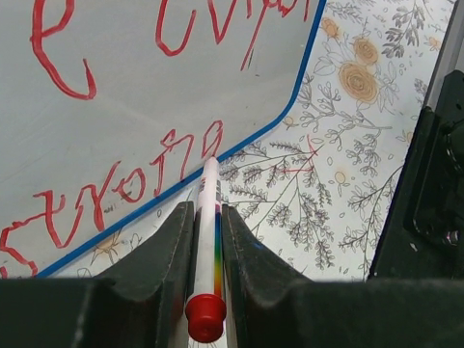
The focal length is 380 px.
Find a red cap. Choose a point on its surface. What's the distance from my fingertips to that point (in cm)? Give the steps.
Where the fingertips would meet: at (207, 213), depth ≈ 14.9 cm
Red cap: at (204, 310), depth ≈ 9.2 cm
Forward = object depth - fingertip depth = 9.2 - 14.9 = -5.7 cm
Right of the fingertips ≈ 0.0 cm
Down from the fingertips ≈ 1.7 cm
Total distance = √(forward² + right² + down²) = √((-5.7)² + 0.0² + 1.7²) = 5.9 cm
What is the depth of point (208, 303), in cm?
9.4
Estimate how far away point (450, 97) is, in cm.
34.8
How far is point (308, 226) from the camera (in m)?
0.243
